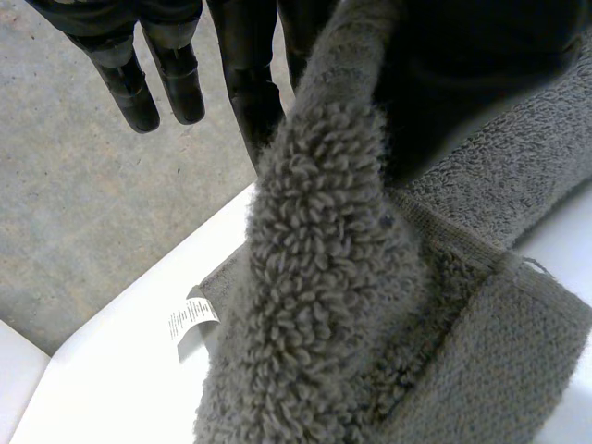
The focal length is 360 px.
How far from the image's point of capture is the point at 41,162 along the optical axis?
55.5cm

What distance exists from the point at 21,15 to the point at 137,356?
1.706 feet

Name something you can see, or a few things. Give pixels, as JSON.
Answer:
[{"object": "small white care tag", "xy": [191, 318]}]

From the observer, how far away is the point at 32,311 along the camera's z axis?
580 mm

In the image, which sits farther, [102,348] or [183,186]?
[183,186]

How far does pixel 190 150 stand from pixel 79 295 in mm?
308

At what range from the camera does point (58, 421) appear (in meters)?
0.359

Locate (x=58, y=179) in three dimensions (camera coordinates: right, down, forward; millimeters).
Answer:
(-375, -71, 568)

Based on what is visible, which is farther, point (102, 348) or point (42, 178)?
point (42, 178)

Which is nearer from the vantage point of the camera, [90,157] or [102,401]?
[102,401]

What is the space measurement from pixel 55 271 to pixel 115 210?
135 mm

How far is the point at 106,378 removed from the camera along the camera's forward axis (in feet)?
1.210

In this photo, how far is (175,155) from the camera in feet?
2.065

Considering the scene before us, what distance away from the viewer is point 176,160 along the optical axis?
2.071 ft

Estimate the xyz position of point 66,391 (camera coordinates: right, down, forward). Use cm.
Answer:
(-26.6, 19.2, 41.4)

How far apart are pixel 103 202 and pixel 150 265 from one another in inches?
5.18

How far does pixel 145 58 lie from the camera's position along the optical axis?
0.587 metres

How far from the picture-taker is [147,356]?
0.349m
